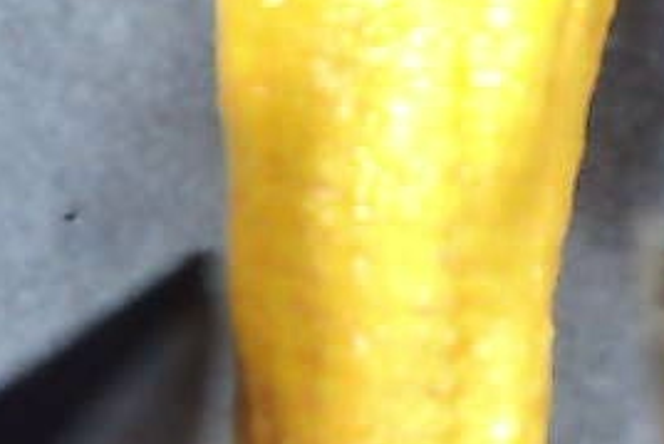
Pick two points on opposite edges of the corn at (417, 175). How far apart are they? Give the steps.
Physical size ≈ 3.4 cm
Endpoints: (229, 182), (578, 170)
Size in the image = √((578 - 229)² + (182 - 170)²) = 349 px
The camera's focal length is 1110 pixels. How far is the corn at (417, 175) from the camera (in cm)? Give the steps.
Depth = focal length × physical size / size in the image = 1110 × 3.4 / 349 = 10.8 cm
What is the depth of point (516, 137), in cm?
10.2
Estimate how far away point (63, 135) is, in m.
0.136
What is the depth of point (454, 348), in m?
0.104
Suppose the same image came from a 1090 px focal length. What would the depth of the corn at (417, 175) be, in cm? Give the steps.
Depth = focal length × physical size / size in the image = 1090 × 3.4 / 349 = 10.6 cm
